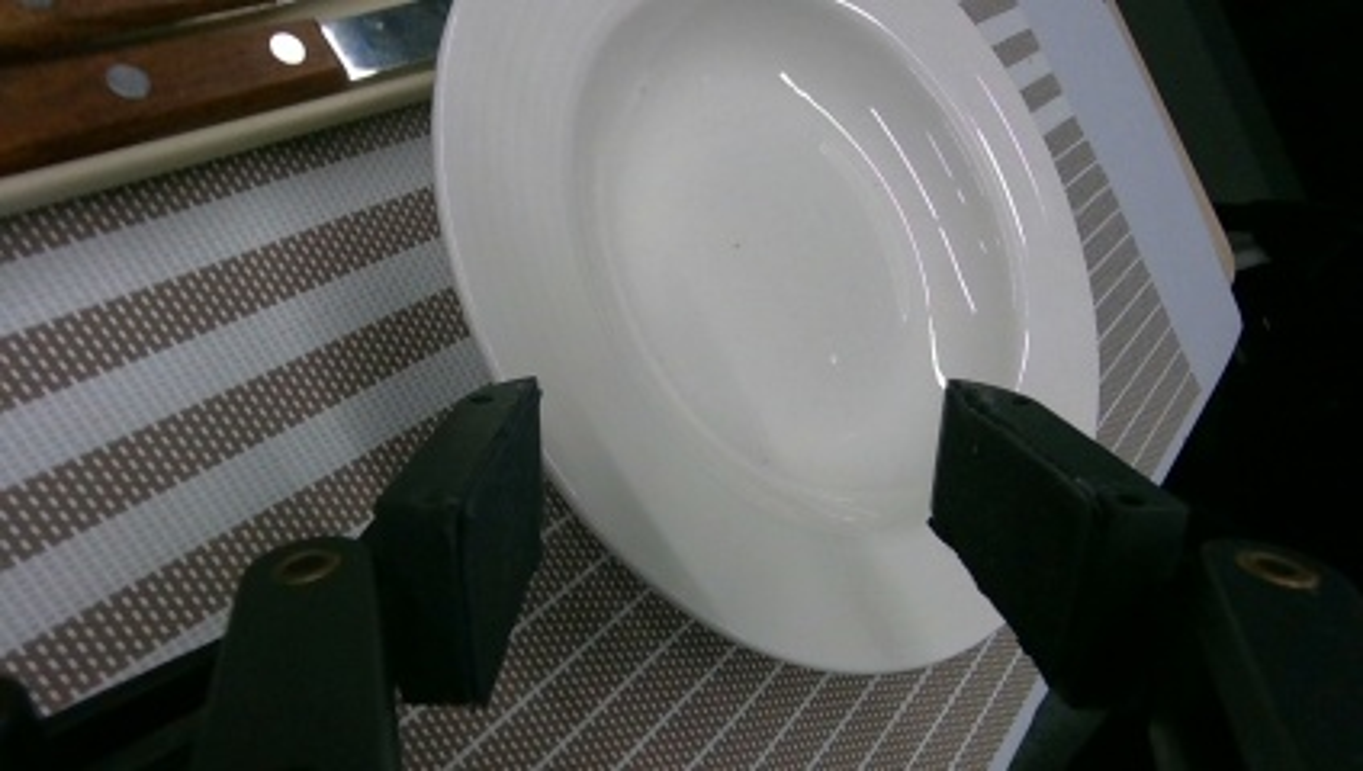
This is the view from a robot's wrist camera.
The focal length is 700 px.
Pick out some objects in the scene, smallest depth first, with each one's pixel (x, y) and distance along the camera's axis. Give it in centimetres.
1. wooden handled knife: [56, 110]; 11.1 cm
2. striped placemat: [207, 367]; 12.6 cm
3. beige tray: [268, 130]; 13.0 cm
4. white plate: [740, 255]; 19.0 cm

